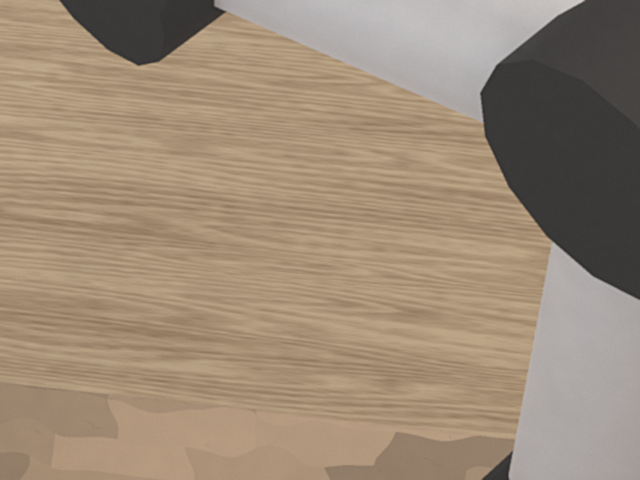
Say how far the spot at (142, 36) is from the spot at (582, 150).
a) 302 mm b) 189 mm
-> b) 189 mm
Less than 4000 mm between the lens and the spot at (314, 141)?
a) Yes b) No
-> a) Yes
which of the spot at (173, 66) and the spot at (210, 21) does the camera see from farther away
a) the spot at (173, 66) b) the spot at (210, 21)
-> a) the spot at (173, 66)
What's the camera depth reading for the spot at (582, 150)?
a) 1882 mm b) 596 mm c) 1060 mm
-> b) 596 mm
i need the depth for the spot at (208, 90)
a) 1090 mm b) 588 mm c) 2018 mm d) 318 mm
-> c) 2018 mm
